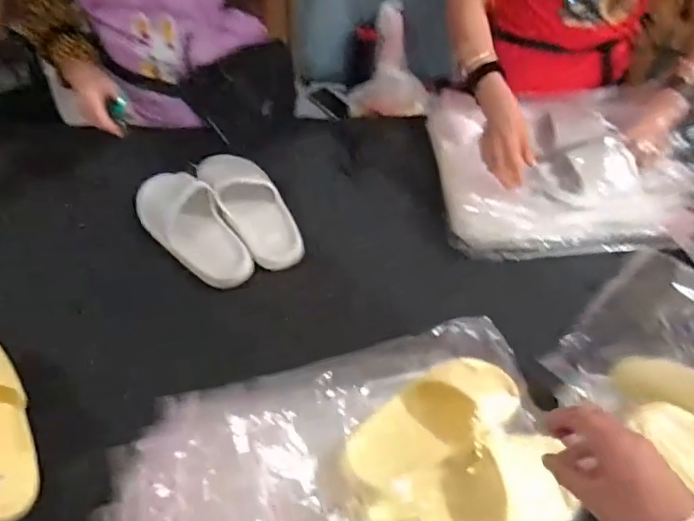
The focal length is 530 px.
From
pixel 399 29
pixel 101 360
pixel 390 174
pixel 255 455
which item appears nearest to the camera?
pixel 255 455

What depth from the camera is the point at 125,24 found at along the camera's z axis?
2.794 ft

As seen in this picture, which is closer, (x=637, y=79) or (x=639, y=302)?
(x=639, y=302)

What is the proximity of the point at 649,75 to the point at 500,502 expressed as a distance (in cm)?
78.5

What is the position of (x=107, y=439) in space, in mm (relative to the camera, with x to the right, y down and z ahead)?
(-393, 293, 858)

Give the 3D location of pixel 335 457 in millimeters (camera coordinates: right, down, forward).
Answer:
(-13, 225, 607)

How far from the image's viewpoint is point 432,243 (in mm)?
1053

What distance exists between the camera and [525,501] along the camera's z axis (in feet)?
1.930

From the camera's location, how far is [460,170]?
0.877 metres

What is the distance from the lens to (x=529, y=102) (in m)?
1.017

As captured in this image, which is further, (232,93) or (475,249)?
(232,93)

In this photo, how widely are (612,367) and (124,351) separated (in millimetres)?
780

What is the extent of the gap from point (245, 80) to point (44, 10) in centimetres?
36.2

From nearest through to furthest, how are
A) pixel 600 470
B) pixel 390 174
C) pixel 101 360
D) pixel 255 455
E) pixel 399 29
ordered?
pixel 600 470
pixel 255 455
pixel 101 360
pixel 390 174
pixel 399 29

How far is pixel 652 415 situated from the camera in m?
0.567

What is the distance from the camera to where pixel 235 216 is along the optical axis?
836mm

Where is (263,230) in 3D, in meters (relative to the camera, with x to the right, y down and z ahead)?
(-0.133, -0.047, 0.839)

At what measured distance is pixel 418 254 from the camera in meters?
1.064

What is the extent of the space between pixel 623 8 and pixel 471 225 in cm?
45.8

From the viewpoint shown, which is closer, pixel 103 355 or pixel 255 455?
pixel 255 455

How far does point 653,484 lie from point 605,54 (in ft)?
2.815

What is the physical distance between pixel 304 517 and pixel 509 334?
0.597 meters

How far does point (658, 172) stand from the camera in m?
0.892
